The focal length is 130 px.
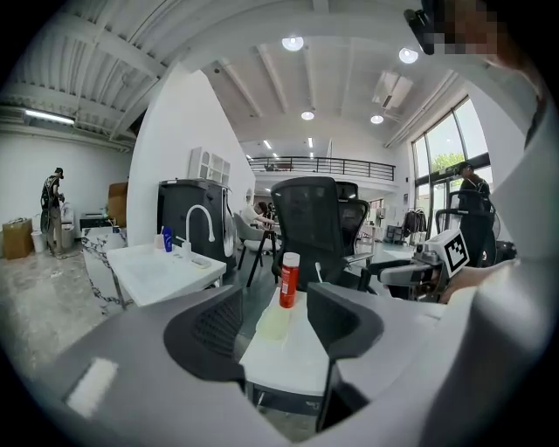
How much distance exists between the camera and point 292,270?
1.438 ft

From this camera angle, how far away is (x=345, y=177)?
5.738 metres

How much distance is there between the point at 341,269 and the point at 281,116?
8039mm

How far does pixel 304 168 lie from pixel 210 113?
5.115 meters

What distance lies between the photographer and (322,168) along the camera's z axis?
20.148ft

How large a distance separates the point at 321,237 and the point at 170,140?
2508 millimetres

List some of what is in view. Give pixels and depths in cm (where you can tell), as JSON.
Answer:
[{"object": "red bottle", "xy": [288, 280], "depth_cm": 44.0}, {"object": "person", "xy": [52, 210]}]

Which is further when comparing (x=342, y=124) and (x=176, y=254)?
(x=342, y=124)

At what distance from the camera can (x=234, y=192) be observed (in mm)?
3581

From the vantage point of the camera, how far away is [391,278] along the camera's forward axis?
16.7cm

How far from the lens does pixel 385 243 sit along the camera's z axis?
4.813m

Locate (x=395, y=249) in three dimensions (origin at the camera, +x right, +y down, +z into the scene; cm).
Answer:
(422.7, 100.5, 371.3)

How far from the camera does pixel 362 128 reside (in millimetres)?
5326

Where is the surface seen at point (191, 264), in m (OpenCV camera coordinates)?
(-0.487, 0.248, 0.665)

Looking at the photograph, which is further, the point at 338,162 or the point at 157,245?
the point at 338,162

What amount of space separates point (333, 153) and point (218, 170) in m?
5.769

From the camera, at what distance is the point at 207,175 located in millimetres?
2325

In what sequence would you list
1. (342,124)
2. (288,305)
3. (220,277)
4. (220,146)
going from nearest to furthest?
(288,305) < (220,277) < (220,146) < (342,124)
